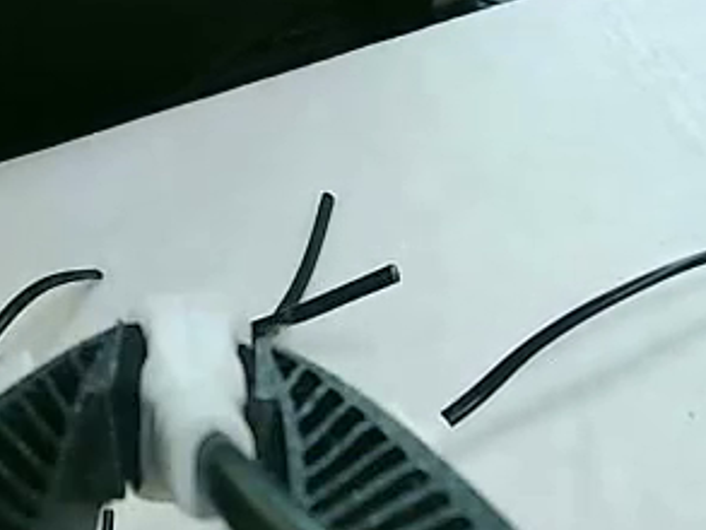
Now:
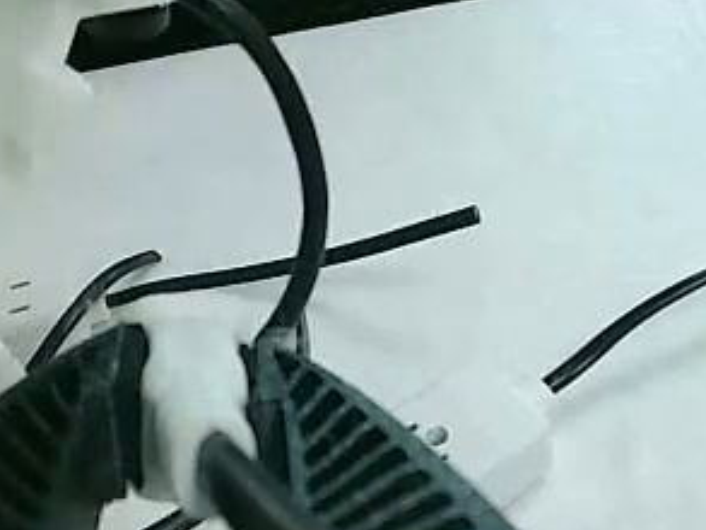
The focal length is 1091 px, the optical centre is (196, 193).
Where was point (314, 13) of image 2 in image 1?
[267, 61]
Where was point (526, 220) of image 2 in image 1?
[467, 248]
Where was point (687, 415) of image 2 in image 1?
[648, 420]
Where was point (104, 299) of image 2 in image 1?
hidden
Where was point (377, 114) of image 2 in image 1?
[327, 157]
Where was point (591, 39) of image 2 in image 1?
[525, 60]
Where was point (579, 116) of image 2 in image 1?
[520, 137]
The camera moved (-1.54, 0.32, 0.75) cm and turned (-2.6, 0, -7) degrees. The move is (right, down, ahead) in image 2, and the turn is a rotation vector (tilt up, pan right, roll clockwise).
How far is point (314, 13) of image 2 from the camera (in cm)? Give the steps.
Same point in image 1: (267, 61)
Lens distortion: small
With the camera's turn undone = (267, 61) rotated by (2.6, 0, 7) degrees = (286, 20)
Parallax in x = 286 - 314 = -28 px
Pixels from centre = 286 - 196 = 90 px
Depth = (focal length × move right - pixels from centre × move ahead) / parallax = (1091 × (-1.54) - 90 × 0.75) / (-28) = (-1680.14 - 67.5) / (-28) = -1747.64 / (-28) = 62.4 cm
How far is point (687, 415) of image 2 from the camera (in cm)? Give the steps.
Same point in image 1: (648, 420)
Lens distortion: small
With the camera's turn undone = (648, 420) rotated by (2.6, 0, 7) degrees = (616, 422)
Parallax in x = 616 - 687 = -71 px
Pixels from centre = 616 - 196 = 420 px
Depth = (focal length × move right - pixels from centre × move ahead) / parallax = (1091 × (-1.54) - 420 × 0.75) / (-71) = (-1680.14 - 315) / (-71) = -1995.14 / (-71) = 28.1 cm
